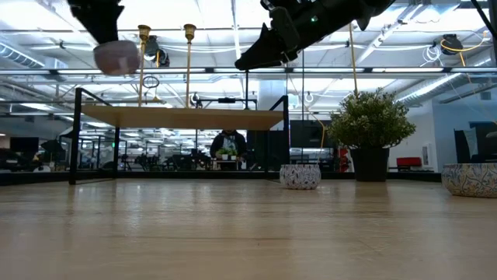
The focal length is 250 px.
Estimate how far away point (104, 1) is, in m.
0.343
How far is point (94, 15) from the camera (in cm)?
35.8
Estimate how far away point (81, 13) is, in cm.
33.5
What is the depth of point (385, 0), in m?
0.383
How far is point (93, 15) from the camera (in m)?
0.355
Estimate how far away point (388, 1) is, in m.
0.389
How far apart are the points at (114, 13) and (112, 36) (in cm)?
3.2
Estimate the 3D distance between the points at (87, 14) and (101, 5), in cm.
2.3
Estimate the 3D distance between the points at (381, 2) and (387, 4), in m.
0.017
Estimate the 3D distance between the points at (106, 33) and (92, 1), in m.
0.044
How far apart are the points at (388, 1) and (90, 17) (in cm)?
44.0
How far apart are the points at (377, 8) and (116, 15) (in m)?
0.399
